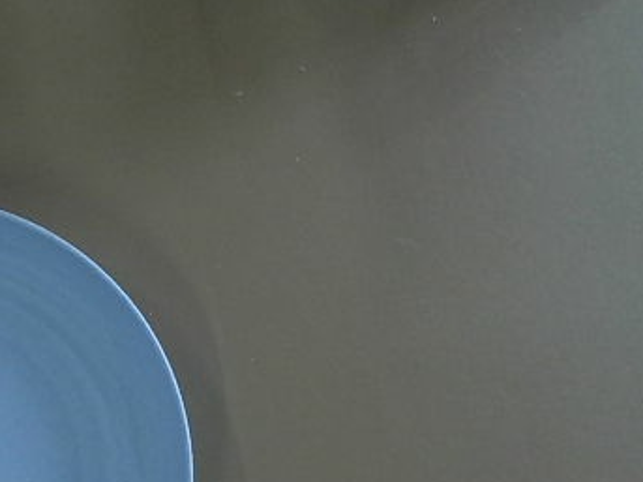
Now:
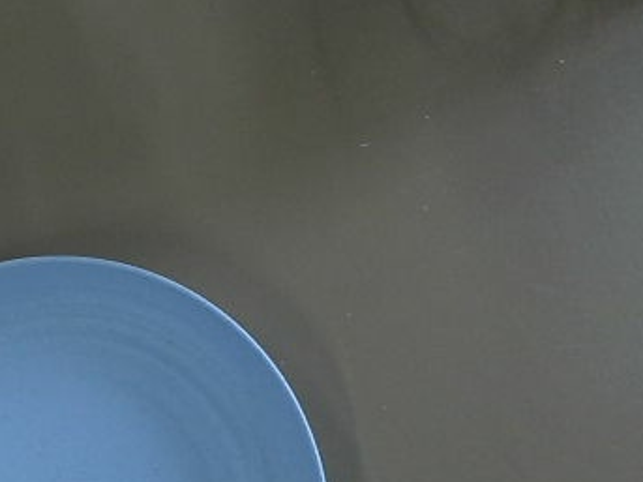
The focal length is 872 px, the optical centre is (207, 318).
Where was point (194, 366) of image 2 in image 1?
[58, 314]
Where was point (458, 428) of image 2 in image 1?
[324, 380]
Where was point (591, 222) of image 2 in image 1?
[458, 179]
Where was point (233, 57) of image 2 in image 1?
out of view
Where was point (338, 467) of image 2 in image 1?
[205, 419]
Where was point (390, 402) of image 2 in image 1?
[259, 354]
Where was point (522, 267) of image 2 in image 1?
[390, 221]
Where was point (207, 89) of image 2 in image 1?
[78, 27]
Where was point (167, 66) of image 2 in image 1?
[37, 1]
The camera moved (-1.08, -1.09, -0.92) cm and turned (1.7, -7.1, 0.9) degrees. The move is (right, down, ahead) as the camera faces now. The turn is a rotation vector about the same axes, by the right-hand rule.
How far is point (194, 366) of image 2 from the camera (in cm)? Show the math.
Same point in image 1: (58, 314)
Lens distortion: small
Corrected for the turn = (58, 314) rotated by (-1.7, 7.1, -0.9) degrees = (168, 341)
Parallax in x = 168 - 194 = -26 px
Pixels from centre = 168 - 207 = -39 px
Depth = (focal length * move right - pixels from centre * move ahead) / parallax = (872 * (-1.08) - (-39) * (-0.92)) / (-26) = (-941.76 - 35.88) / (-26) = -977.64 / (-26) = 37.6 cm
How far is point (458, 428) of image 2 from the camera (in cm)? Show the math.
Same point in image 1: (324, 380)
Lens distortion: small
Corrected for the turn = (324, 380) rotated by (-1.7, 7.1, -0.9) degrees = (438, 405)
Parallax in y = 405 - 428 = -23 px
Pixels from centre = 405 - 318 = 87 px
Depth = (focal length * move down - pixels from centre * move ahead) / parallax = (872 * (-1.09) - 87 * (-0.92)) / (-23) = (-950.48 - (-80.04)) / (-23) = -870.44 / (-23) = 37.8 cm
